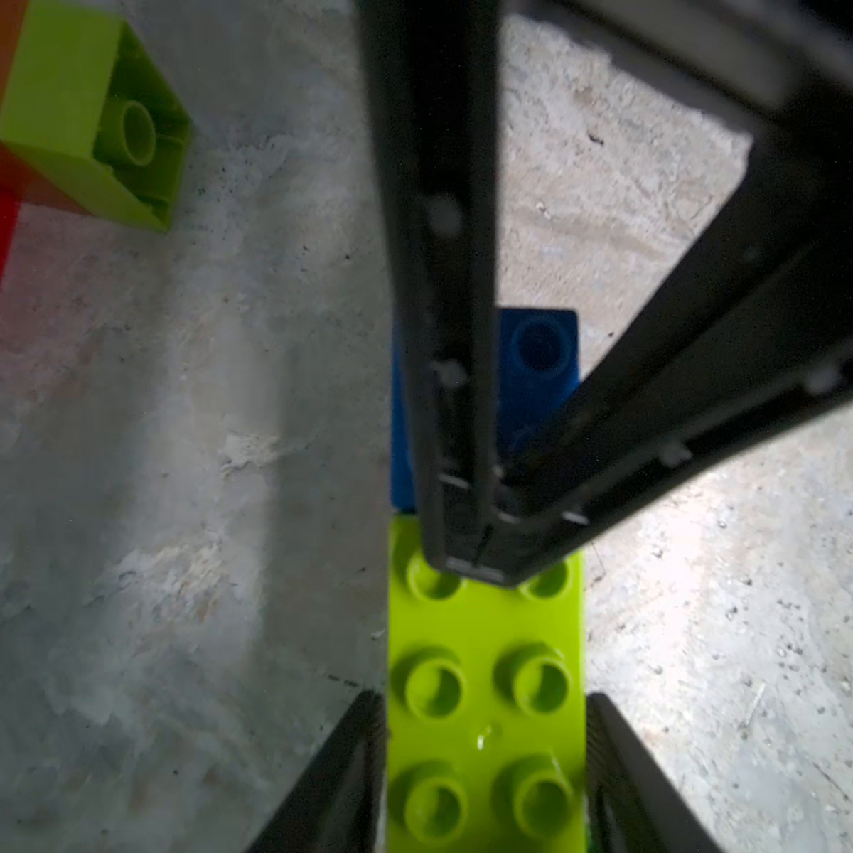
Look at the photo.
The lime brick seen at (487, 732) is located 2.0 cm from the end effector's fingertips.
